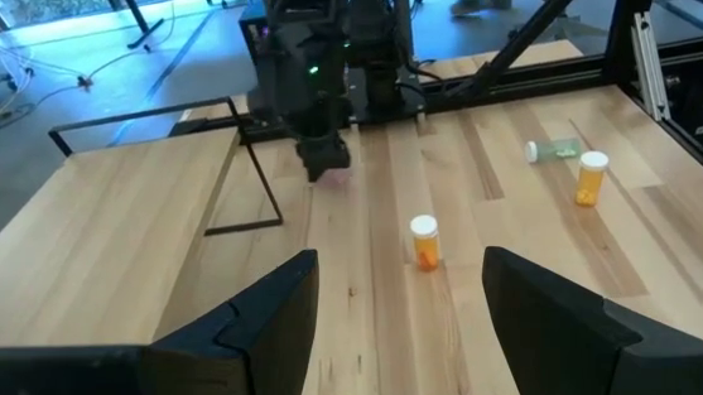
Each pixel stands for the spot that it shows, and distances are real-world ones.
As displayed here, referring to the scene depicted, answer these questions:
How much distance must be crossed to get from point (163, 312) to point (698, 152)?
0.61 metres

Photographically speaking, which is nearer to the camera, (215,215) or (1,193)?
(215,215)

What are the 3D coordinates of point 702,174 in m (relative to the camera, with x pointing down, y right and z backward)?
(-0.026, 0.410, -0.461)

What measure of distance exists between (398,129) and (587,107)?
0.28m

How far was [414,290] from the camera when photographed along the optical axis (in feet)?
1.38

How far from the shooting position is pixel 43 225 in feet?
1.21

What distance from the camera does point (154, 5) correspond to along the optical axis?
159.36 inches

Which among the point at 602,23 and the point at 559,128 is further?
the point at 602,23

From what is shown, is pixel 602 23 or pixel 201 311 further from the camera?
pixel 602 23

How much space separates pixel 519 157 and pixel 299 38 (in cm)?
33.1

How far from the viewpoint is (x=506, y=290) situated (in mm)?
90

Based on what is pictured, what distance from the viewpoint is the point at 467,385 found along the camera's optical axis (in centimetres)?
34.1

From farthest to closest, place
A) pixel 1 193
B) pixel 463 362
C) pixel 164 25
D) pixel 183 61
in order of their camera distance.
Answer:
pixel 164 25, pixel 183 61, pixel 1 193, pixel 463 362

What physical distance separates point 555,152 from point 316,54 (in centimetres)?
34.3

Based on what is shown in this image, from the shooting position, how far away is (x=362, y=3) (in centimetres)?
55.1

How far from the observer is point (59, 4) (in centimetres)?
407.1

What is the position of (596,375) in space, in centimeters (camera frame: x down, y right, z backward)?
(2.7, 3.8, -6.1)

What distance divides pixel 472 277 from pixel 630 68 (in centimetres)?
45.3

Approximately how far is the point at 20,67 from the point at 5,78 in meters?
0.23

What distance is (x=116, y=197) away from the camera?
1.245 ft

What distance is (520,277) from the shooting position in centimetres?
8.4

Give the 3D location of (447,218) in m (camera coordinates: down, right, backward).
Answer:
(0.026, 0.115, -0.486)

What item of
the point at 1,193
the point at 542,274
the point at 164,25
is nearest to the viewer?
the point at 542,274
